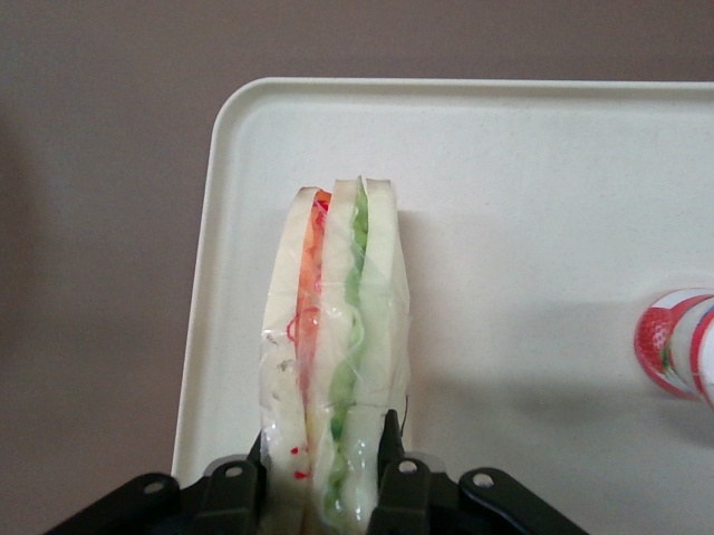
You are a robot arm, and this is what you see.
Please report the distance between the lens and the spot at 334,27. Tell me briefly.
Around 9.7 inches.
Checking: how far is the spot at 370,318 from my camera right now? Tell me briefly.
It's roughly 5.2 inches from the lens.
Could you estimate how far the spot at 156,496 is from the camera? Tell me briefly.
The depth is 3.7 inches.
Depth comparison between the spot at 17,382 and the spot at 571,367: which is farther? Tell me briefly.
The spot at 17,382 is further away.
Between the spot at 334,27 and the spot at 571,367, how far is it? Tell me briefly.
Roughly 8.7 inches in a straight line.
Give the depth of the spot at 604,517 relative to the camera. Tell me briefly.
Estimated at 7.8 inches.
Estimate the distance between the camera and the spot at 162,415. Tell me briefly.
Approximately 10.3 inches.
